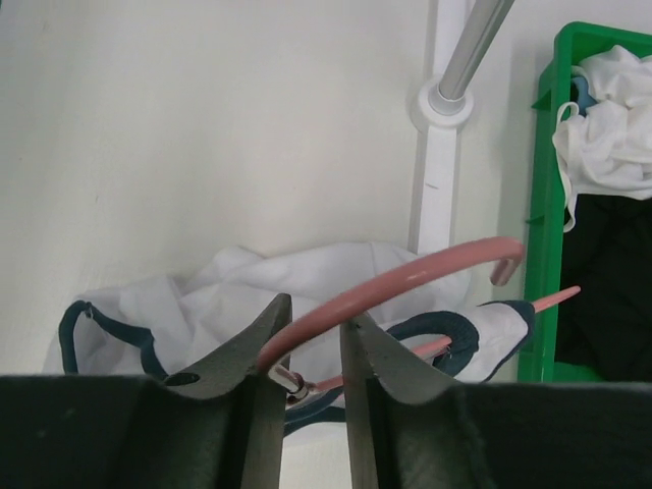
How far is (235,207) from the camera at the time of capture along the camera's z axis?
0.385 m

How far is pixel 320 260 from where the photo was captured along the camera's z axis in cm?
33.9

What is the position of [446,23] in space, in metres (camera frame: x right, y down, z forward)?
(0.126, -0.234, 0.413)

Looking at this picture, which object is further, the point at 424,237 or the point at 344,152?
the point at 344,152

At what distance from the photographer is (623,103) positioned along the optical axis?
34.4 cm

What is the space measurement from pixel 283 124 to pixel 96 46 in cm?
21.4

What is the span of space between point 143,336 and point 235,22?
13.04 inches

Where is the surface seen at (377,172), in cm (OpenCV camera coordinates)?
(5.1, -7.5, 39.8)

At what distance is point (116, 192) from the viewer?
1.256ft

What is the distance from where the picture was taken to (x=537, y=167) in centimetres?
39.4

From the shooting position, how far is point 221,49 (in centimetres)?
41.5

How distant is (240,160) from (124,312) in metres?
0.175

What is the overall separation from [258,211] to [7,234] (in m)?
0.236

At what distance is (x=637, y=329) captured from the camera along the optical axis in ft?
1.098

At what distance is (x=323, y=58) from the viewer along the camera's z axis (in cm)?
41.8

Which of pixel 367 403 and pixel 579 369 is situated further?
pixel 579 369

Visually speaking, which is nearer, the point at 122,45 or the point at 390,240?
the point at 390,240
